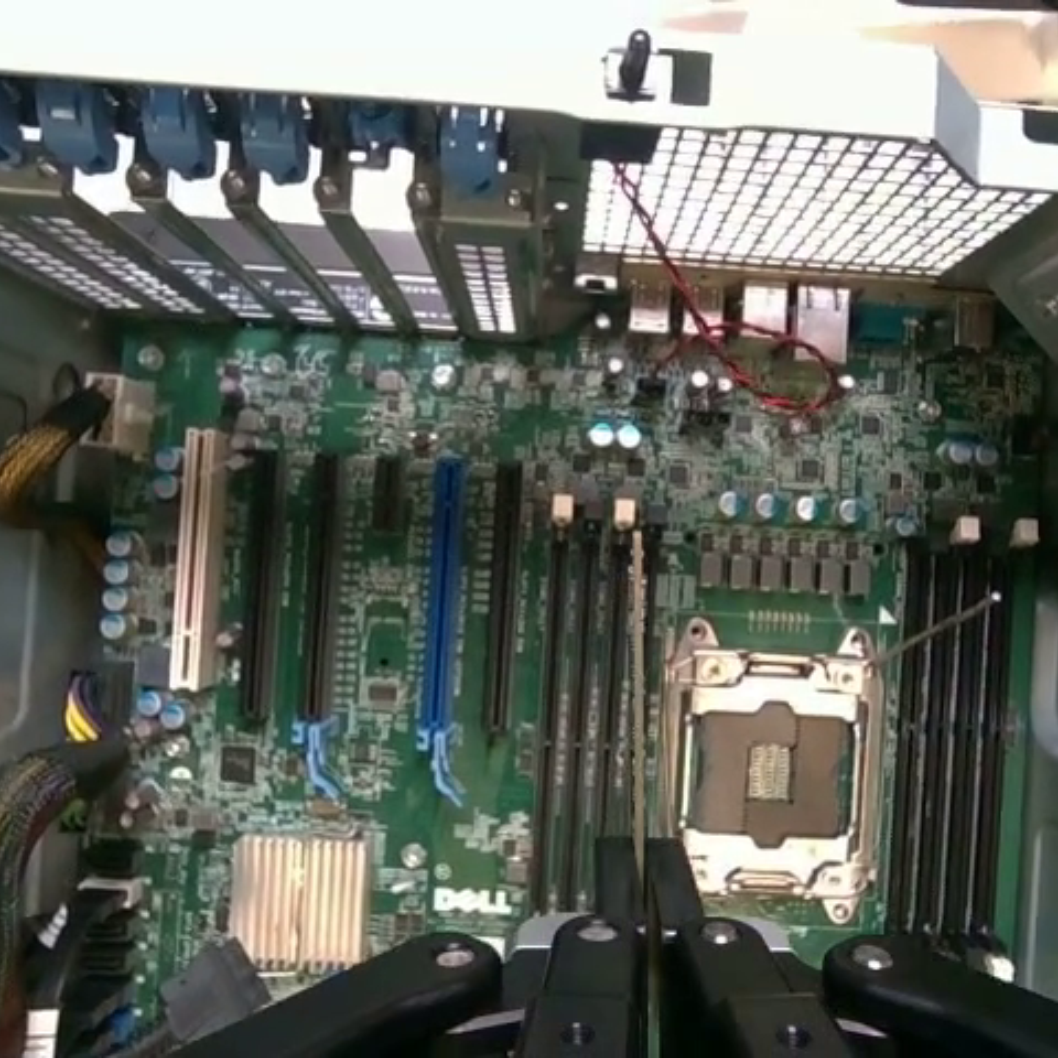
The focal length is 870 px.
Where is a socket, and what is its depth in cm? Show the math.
Location: (772, 765)
Endpoints: (668, 767), (879, 773)
Span in the image = sqrt((879 - 668)**2 + (773 - 767)**2) = 211 px
Real span ~ 7.4 cm
Distance = focal length * real span / span in the image = 870 * 7.4 / 211 = 30.5 cm
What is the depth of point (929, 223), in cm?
22.7
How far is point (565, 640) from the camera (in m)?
0.299
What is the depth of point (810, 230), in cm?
23.8
